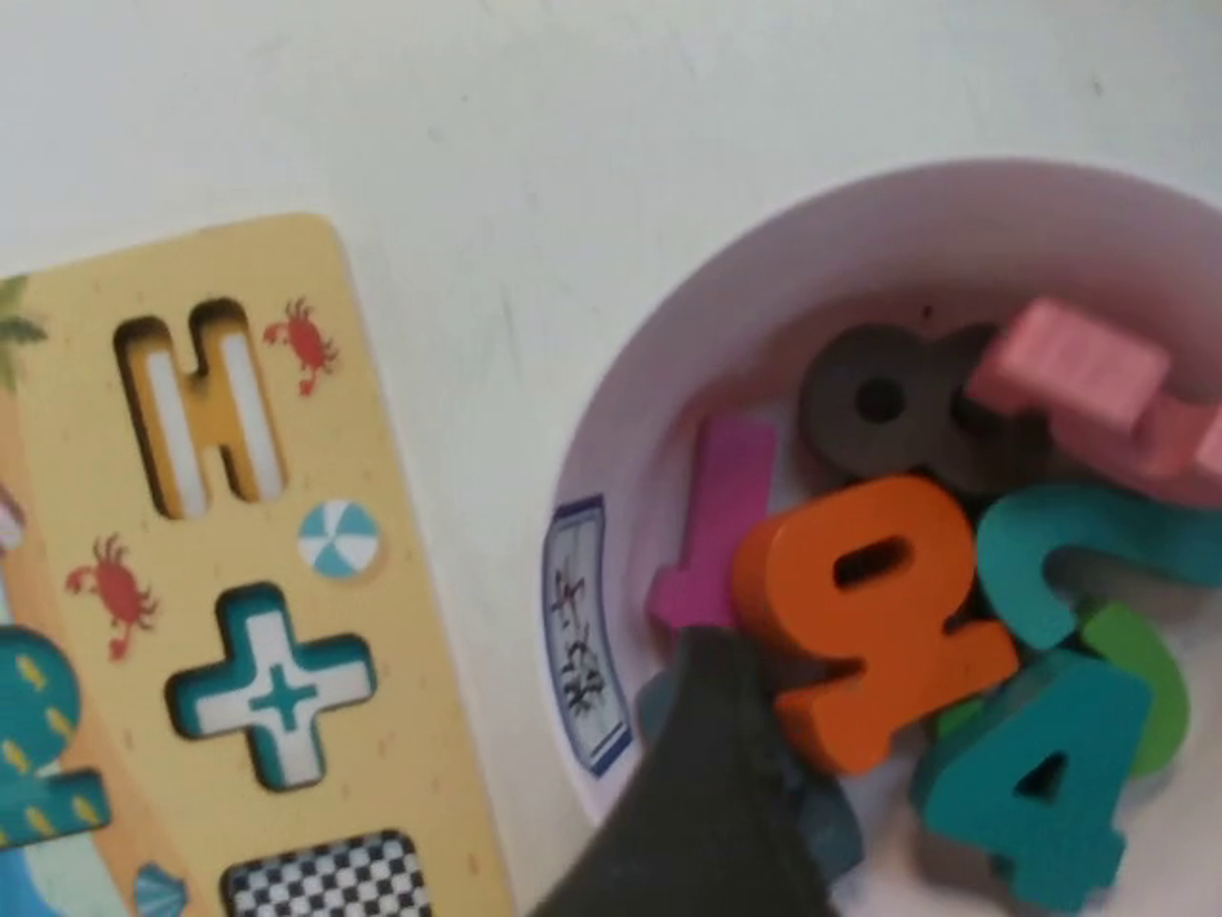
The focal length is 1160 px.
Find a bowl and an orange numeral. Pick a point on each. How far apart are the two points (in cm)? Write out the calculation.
Bowl: at (631, 383), depth: about 15.9 cm
Orange numeral: at (881, 612), depth: about 17.0 cm
Gap in the image plane: about 4.9 cm
Depth gap = 17.0 - 15.9 = 1.1 cm
Straight-line distance = sqrt(gap in the image plane^2 + depth gap^2) = sqrt(4.9^2 + 1.1^2) = 5.0 cm
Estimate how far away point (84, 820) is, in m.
0.190
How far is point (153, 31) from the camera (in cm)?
19.8
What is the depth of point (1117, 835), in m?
0.165
